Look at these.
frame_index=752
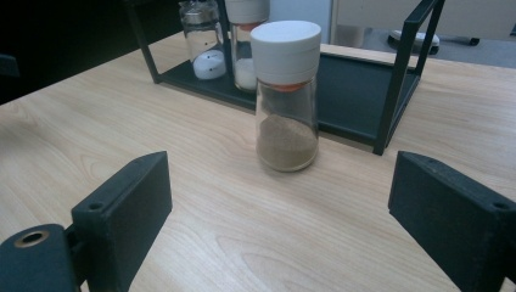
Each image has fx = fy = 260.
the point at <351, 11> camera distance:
155.5 centimeters
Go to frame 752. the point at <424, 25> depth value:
137.5 centimeters
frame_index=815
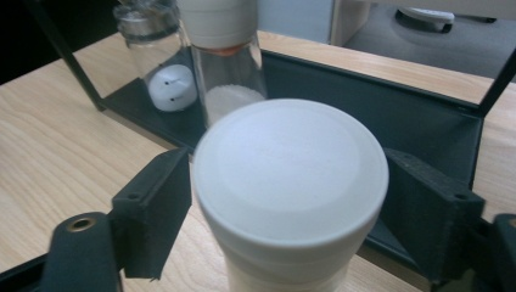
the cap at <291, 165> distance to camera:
7.8 centimeters
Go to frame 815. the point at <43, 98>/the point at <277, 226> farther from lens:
The point at <43, 98>
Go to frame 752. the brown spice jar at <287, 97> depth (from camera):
23.3 centimeters
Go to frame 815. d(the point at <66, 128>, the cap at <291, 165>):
35.0 centimeters
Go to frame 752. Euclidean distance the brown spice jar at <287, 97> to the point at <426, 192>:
16.5 centimeters
